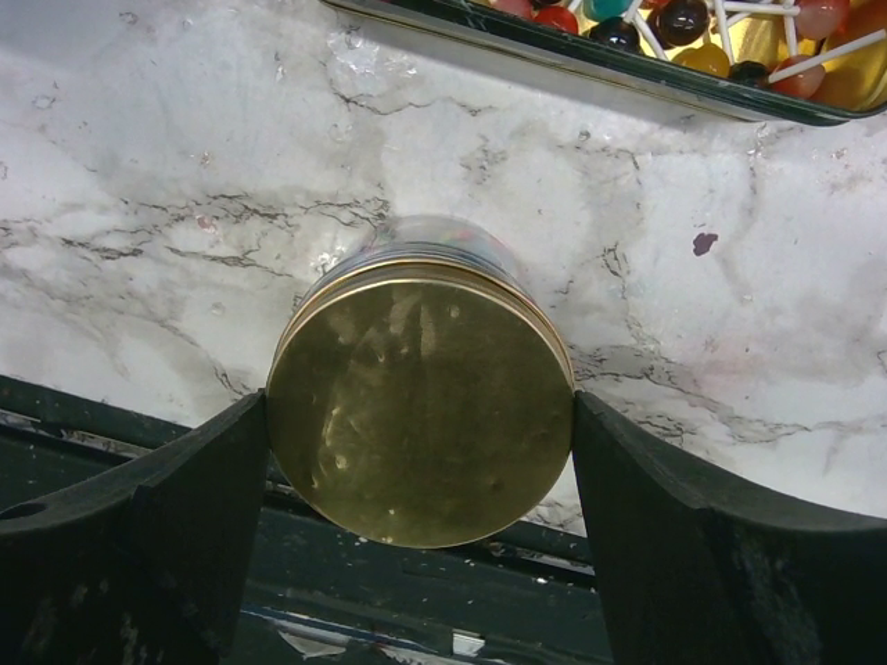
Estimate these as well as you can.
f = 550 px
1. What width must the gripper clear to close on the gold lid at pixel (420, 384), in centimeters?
7.8
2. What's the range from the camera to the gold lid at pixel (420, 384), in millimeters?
137
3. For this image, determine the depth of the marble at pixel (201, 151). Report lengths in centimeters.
19.2
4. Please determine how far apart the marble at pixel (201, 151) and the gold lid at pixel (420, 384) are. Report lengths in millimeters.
125
